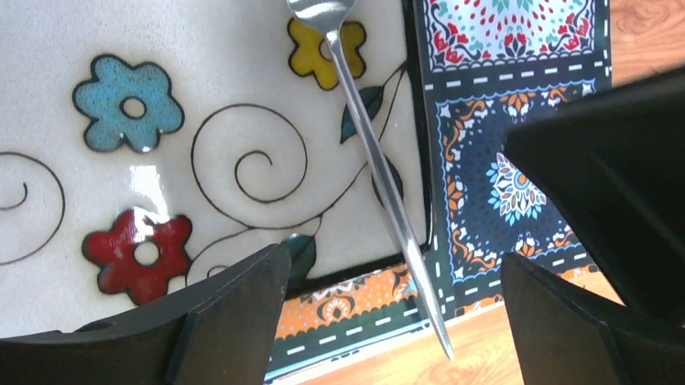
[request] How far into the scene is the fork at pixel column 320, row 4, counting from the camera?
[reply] It's about 0.150 metres away.
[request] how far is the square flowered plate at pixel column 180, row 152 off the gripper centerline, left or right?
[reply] Approximately 0.085 metres left.
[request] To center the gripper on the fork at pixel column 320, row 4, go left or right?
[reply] Left, I think.
